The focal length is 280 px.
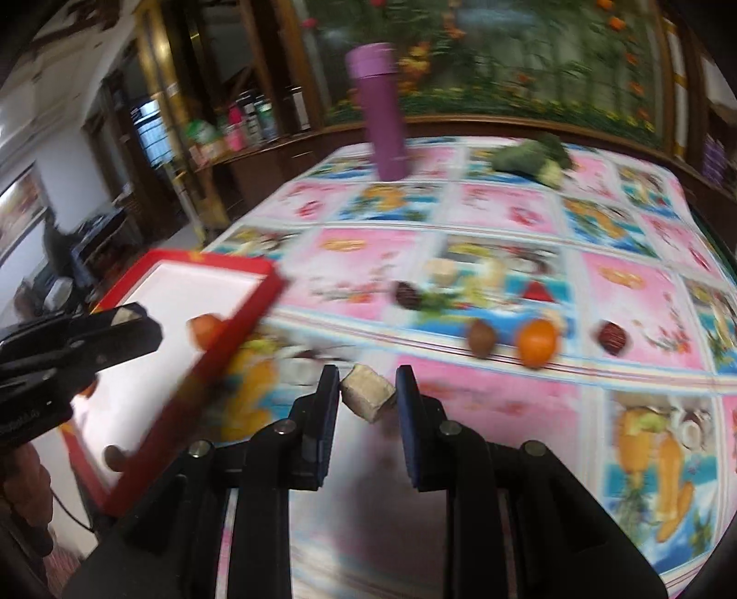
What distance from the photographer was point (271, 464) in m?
0.063

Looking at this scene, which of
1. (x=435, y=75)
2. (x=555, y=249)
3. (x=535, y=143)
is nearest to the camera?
(x=555, y=249)

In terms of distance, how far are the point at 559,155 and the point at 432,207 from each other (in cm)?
23.1

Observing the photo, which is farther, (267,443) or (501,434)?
(501,434)

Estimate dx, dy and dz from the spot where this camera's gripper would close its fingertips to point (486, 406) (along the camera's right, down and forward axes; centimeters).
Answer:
(6.8, 2.1, 1.4)

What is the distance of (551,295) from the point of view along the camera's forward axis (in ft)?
0.619

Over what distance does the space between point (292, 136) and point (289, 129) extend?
0.077m

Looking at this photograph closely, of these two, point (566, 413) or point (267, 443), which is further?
point (566, 413)

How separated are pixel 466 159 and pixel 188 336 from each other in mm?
488

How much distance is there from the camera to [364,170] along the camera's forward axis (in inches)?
18.88

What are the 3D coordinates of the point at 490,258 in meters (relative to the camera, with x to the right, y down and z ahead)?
(0.112, -0.040, 0.234)

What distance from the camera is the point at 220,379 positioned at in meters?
0.195

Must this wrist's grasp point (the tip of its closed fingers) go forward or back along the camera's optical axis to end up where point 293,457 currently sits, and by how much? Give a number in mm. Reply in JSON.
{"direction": "back", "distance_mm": 58}

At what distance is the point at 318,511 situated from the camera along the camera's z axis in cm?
11.7

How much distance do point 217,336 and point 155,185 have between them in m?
3.730

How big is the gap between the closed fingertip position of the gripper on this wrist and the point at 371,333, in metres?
0.074

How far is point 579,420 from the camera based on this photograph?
0.387ft

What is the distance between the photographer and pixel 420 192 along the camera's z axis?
364 millimetres

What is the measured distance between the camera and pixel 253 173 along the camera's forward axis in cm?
143.2

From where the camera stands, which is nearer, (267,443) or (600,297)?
(267,443)

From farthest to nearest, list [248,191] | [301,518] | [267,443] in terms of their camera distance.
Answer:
1. [248,191]
2. [301,518]
3. [267,443]

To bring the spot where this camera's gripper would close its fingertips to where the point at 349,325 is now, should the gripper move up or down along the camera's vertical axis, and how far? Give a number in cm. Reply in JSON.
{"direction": "up", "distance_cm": 2.1}

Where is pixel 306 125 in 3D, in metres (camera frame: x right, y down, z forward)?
(-0.332, -1.008, 1.354)

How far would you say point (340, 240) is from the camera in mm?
306

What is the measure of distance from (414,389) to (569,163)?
43.5cm

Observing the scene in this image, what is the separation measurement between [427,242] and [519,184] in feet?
0.693

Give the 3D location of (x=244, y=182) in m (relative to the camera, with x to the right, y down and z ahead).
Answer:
(-0.731, -0.741, 1.508)
